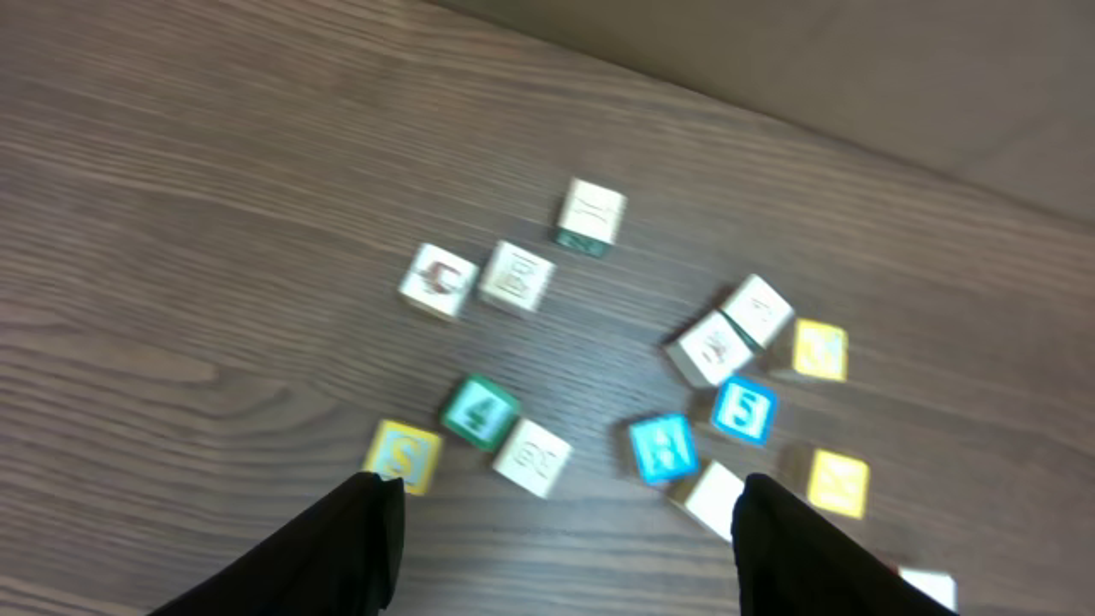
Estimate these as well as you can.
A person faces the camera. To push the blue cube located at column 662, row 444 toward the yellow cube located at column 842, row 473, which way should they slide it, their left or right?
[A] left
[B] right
A
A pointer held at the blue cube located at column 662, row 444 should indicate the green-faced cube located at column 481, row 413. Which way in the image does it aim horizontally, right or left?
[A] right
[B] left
B
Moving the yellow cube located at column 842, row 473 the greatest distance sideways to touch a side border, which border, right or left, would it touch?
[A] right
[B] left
B
